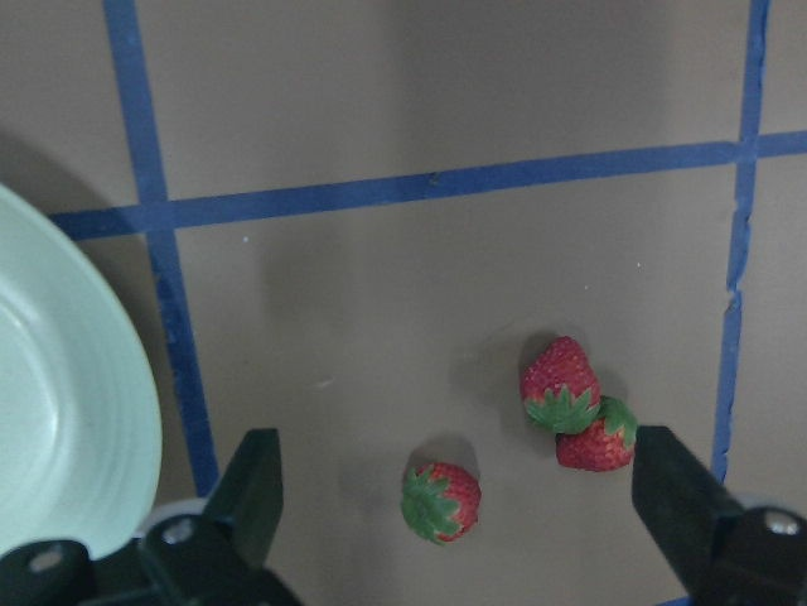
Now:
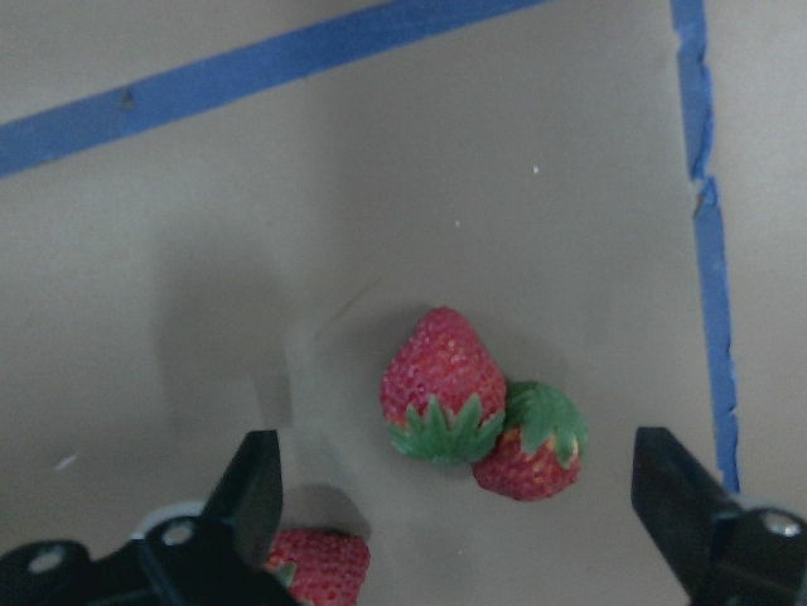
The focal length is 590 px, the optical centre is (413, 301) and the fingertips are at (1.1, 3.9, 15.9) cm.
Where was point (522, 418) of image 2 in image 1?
[606, 414]
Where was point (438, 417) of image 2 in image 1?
[566, 398]
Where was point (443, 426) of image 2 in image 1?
[567, 404]
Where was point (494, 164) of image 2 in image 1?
[615, 258]
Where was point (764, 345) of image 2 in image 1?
[754, 410]
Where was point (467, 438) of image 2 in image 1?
[578, 415]
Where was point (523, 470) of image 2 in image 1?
[600, 446]
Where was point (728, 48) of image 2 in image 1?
[764, 216]
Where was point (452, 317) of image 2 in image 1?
[574, 343]
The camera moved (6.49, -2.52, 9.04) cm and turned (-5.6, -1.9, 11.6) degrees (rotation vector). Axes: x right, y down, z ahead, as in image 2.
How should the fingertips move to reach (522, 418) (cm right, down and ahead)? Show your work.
Match in image 1: (606, 414)
Lens distortion: small
Without the rotation = (606, 414) rotated by (5.6, 1.9, -11.6) degrees = (639, 314)
Disparity in x = 639 - 522 = 117 px
Pixels from centre = 639 - 413 = 226 px
Depth = (focal length × move right - pixels from centre × move ahead) / disparity = (590 × 6.49 - 226 × 9.04) / 117 = (3829.1 - 2043.04) / 117 = 1786.06 / 117 = 15.3 cm
Right of the camera = (x - centre x) × depth / focal length = (522 - 413) × 15.3 / 590 = 2.8 cm
Down from the camera = (y - centre y) × depth / focal length = (418 - 301) × 15.3 / 590 = 3.0 cm
Offset = (right, down, depth) - fingertips = (2.8, 3.0, 15.3) - (1.1, 3.9, 15.9) = (1.7, -0.9, -0.6) cm
Would the fingertips close on that exact spot? yes
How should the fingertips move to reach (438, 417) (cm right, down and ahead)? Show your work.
Match in image 1: (566, 398)
Lens distortion: small
Without the rotation = (566, 398) rotated by (5.6, 1.9, -11.6) degrees = (596, 306)
Disparity in x = 596 - 438 = 158 px
Pixels from centre = 596 - 413 = 183 px
Depth = (focal length × move right - pixels from centre × move ahead) / disparity = (590 × 6.49 - 183 × 9.04) / 158 = (3829.1 - 1654.32) / 158 = 2174.78 / 158 = 13.8 cm
Right of the camera = (x - centre x) × depth / focal length = (438 - 413) × 13.8 / 590 = 0.6 cm
Down from the camera = (y - centre y) × depth / focal length = (417 - 301) × 13.8 / 590 = 2.7 cm
Offset = (right, down, depth) - fingertips = (0.6, 2.7, 13.8) - (1.1, 3.9, 15.9) = (-0.5, -1.2, -2.1) cm
Would the fingertips close on that exact spot? maybe
